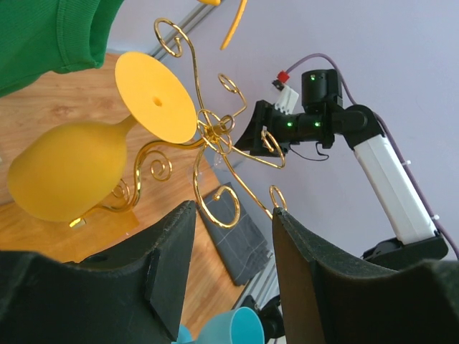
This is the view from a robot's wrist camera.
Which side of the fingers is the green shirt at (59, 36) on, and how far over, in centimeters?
It comes to 14.1cm to the left.
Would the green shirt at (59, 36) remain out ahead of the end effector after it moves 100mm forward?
Yes
